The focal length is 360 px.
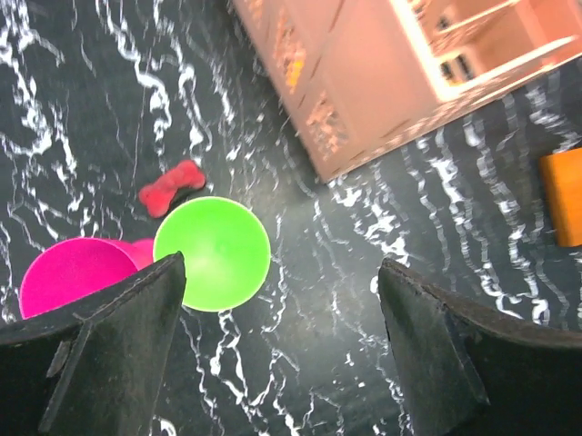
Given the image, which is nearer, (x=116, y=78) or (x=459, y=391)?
(x=459, y=391)

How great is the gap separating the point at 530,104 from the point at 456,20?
14.7 cm

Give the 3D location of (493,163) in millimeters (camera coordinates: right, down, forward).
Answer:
(269, -74, 455)

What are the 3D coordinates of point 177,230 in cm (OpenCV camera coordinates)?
(-7.7, 0.7, 25.9)

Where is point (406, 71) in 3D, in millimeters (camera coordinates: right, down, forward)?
(61, -74, 176)

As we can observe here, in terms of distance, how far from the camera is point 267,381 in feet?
1.372

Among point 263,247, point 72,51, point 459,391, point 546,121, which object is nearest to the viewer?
point 459,391

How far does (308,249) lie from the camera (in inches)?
16.84

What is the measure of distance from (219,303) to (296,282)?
0.592ft

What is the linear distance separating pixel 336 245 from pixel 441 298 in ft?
1.103

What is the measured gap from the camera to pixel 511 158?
45.8 cm

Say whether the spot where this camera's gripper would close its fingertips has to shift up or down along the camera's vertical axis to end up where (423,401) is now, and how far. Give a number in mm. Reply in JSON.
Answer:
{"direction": "down", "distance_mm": 32}

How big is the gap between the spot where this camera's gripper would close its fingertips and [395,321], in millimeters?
50

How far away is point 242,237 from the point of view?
26.6 centimetres

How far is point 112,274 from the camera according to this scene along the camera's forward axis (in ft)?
0.901

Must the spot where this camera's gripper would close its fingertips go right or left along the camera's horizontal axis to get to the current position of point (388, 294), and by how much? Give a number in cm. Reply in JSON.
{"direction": "right", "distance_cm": 4.1}

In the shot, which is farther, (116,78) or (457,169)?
(457,169)

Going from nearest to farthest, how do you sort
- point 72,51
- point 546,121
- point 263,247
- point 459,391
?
point 459,391
point 263,247
point 72,51
point 546,121

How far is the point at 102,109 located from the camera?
0.409m

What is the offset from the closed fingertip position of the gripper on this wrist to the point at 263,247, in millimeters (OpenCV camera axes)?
(-14, 1, 112)

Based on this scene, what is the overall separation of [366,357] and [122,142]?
38.6 cm

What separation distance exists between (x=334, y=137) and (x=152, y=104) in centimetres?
22.8

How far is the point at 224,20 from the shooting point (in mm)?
426

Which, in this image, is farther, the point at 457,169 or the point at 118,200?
the point at 457,169

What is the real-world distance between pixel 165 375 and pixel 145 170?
0.238 meters

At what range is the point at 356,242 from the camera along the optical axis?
434 millimetres

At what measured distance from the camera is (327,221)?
0.431 meters
